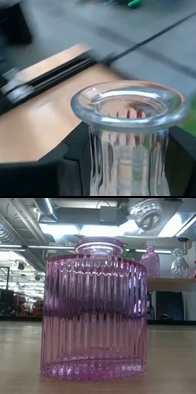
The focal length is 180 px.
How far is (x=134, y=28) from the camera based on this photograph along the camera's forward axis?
267.6 centimetres

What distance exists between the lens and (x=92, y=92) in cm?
10.6

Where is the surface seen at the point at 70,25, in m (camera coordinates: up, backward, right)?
(1.179, -2.989, -0.452)

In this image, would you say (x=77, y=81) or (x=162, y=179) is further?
(x=77, y=81)

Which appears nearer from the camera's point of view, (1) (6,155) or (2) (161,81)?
(1) (6,155)

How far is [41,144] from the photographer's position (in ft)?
1.67

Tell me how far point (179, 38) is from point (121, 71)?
2.07m

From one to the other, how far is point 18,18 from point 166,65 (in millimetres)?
2002

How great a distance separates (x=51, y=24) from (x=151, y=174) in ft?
11.18

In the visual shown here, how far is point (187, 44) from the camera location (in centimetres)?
223.4

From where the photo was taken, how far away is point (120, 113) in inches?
4.17

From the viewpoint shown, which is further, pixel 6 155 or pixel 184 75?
pixel 184 75

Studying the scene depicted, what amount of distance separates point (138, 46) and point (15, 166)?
2.44 meters

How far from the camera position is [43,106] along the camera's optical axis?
0.61 m

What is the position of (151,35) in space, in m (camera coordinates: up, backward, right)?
(0.862, -2.465, 0.734)

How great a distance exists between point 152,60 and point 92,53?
1.49 meters

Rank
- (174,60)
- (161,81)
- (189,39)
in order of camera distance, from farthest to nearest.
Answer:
1. (189,39)
2. (174,60)
3. (161,81)

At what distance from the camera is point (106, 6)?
3.40 metres

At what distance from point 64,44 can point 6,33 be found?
2.596 feet

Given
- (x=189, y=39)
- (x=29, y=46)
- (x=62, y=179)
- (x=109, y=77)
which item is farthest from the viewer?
(x=29, y=46)

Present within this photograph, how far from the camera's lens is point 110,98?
0.348ft

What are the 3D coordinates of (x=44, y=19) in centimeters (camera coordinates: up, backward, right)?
(142.4, -331.7, -95.4)

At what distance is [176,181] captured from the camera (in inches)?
3.09
